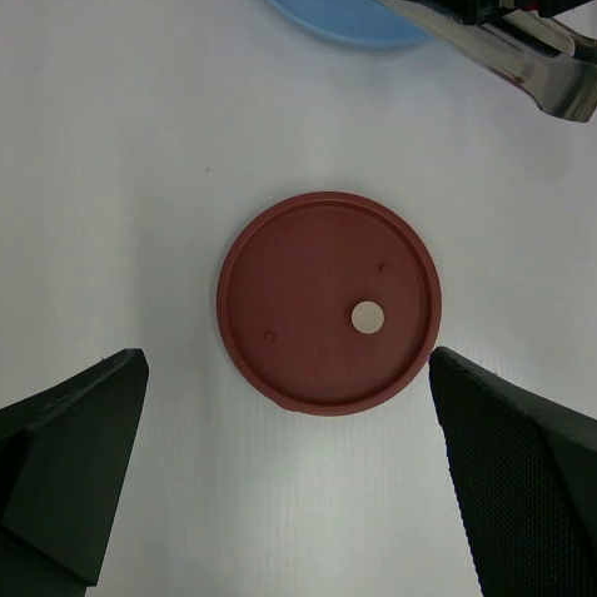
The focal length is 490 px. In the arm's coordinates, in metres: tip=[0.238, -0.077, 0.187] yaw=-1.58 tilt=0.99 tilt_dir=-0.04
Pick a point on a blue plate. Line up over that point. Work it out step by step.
Blue plate: pixel (344, 20)
Spot straight below the gripper: (276, 358)
Gap right in the image ≈ 0.047 m
Gap up in the image ≈ 0.233 m
Image right, in the arm's axes = (cos(yaw), sin(yaw)) = (cos(-1.58), sin(-1.58)) = (-0.009, -1.000)
Image up, in the arm's axes = (-sin(yaw), cos(yaw)) = (1.000, -0.009)
Move = gap right × image right + gap up × image up = 0.047 × (-0.009, -1.000) + 0.233 × (1.000, -0.009) = (0.233, -0.049) m
New position = tip + move = (0.238, -0.077) + (0.233, -0.049) = (0.471, -0.126) m
Length of the move = √(0.233² + (-0.049)²) = 0.238 m
Lined up to begin with (within 0.02 m)? 0.238 ≥ 0.02, so no
